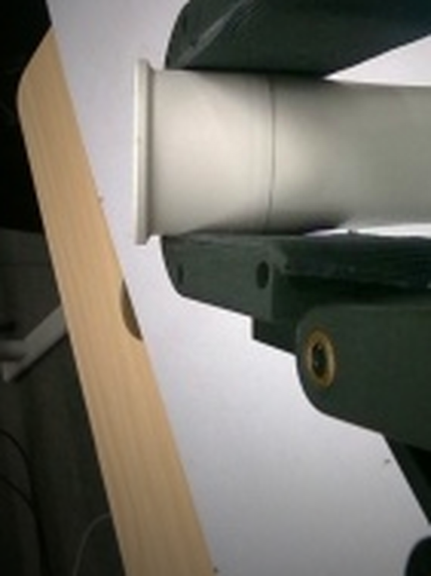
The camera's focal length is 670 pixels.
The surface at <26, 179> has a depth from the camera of 1.28 metres.
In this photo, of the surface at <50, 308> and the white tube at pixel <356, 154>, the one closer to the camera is the white tube at pixel <356, 154>.
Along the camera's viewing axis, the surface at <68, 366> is 1.63 metres out.
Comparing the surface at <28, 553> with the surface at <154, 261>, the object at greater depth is the surface at <28, 553>.
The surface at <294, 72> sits 0.10 metres from the camera.
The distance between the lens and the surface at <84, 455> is 1.55 metres.
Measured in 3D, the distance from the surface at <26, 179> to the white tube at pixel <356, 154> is 1.26 metres.
